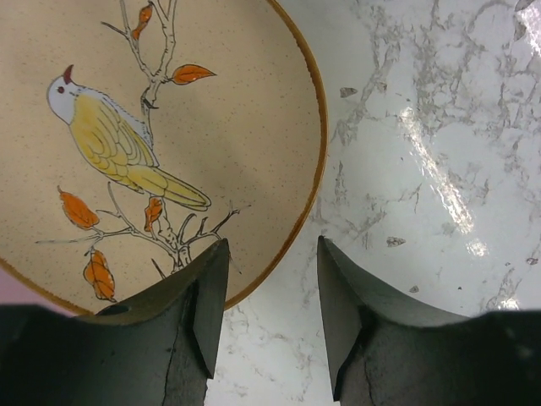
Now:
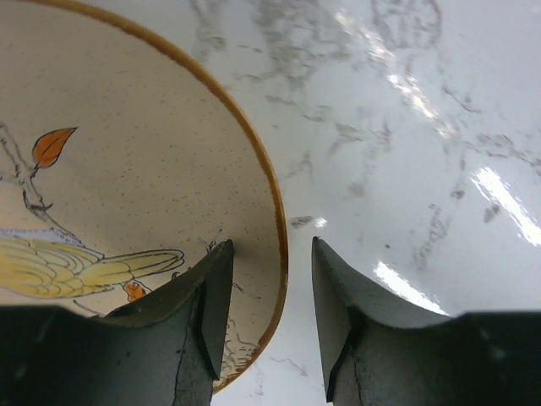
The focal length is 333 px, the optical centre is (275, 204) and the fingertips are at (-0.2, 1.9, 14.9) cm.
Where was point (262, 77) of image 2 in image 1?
[405, 119]
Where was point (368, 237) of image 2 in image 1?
[445, 274]
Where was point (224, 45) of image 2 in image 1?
[385, 89]
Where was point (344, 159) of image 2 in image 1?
[446, 200]
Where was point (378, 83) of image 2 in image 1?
[489, 149]
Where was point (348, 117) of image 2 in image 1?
[459, 168]
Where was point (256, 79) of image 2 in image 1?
[400, 119]
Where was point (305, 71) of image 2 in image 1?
[437, 124]
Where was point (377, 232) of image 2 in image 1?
[454, 273]
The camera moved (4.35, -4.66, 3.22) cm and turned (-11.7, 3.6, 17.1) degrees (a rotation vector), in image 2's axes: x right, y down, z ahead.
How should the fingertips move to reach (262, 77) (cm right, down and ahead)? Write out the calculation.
Match in image 1: (405, 119)
Lens distortion: small
Without the rotation = (405, 119) rotated by (11.7, -3.6, -17.1) degrees = (349, 10)
Shift in x = 349 - 262 = 87 px
Pixels from centre = 349 - 275 = 74 px
Depth = (focal length × move right - pixels from centre × move ahead) / shift = (333 × 4.35 - 74 × 3.22) / 87 = (1448.55 - 238.28) / 87 = 1210.27 / 87 = 13.9 cm
Right of the camera = (x - centre x) × depth / focal length = (262 - 275) × 13.9 / 333 = -0.5 cm
Down from the camera = (y - centre y) × depth / focal length = (77 - 204) × 13.9 / 333 = -5.3 cm
Offset = (right, down, depth) - fingertips = (-0.5, -5.3, 13.9) - (-0.2, 1.9, 14.9) = (-0.3, -7.2, -1.0) cm
Is that point where the fingertips would close? no
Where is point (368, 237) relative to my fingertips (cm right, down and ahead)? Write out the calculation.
Match in image 1: (445, 274)
Lens distortion: small
Without the rotation = (445, 274) rotated by (11.7, -3.6, -17.1) degrees = (421, 157)
Shift in y = 157 - 237 = -80 px
Pixels from centre = 157 - 204 = -47 px
Depth = (focal length × move down - pixels from centre × move ahead) / shift = (333 × (-4.66) - (-47) × 3.22) / (-80) = (-1551.78 - (-151.34)) / (-80) = -1400.44 / (-80) = 17.5 cm
Right of the camera = (x - centre x) × depth / focal length = (368 - 275) × 17.5 / 333 = 4.9 cm
Down from the camera = (y - centre y) × depth / focal length = (237 - 204) × 17.5 / 333 = 1.7 cm
Offset = (right, down, depth) - fingertips = (4.9, 1.7, 17.5) - (-0.2, 1.9, 14.9) = (5.1, -0.2, 2.6) cm
Is that point where the fingertips would close? no
